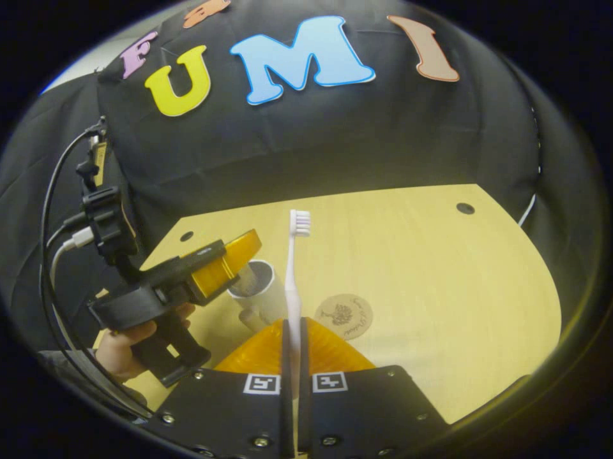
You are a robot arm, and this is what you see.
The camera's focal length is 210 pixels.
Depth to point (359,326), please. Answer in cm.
about 27.9 centimetres

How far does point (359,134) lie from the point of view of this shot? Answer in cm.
about 47.9 centimetres

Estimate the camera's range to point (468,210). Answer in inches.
about 17.3 inches

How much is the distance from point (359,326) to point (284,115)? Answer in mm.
about 578 millimetres

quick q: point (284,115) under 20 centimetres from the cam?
no

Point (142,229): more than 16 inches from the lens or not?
yes

